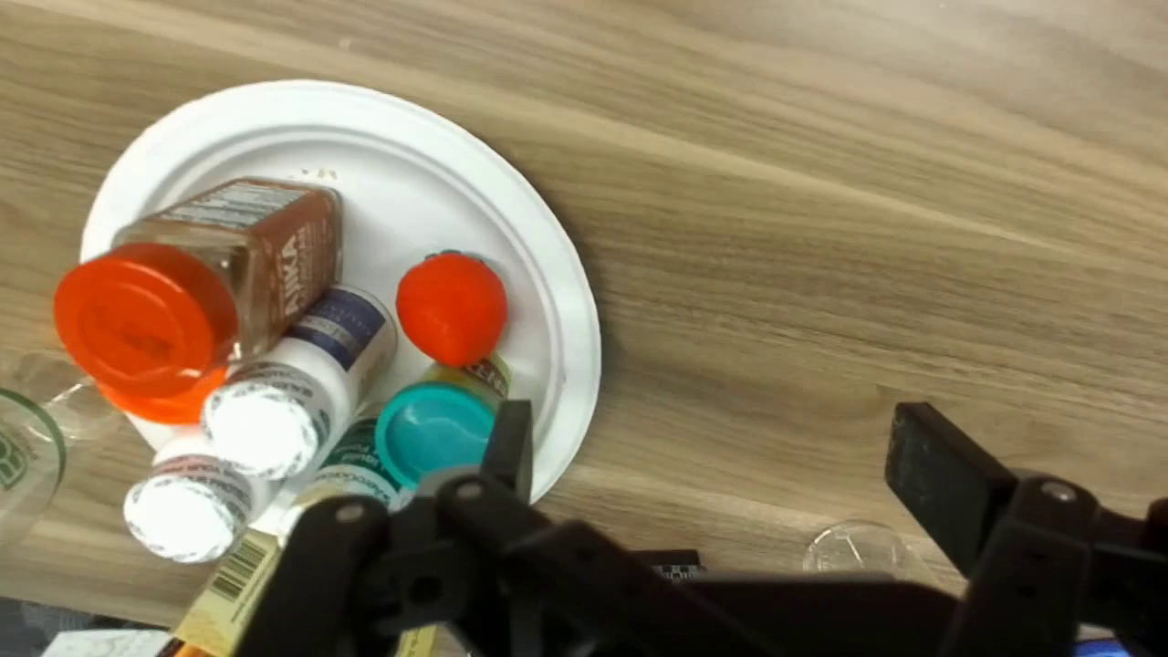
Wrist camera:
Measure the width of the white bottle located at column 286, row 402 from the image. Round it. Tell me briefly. About 4 cm, judging by the image.
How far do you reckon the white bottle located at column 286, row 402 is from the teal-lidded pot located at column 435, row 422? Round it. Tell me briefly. Just about 6 cm.
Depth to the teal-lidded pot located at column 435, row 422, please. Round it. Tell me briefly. Roughly 26 cm from the viewpoint.
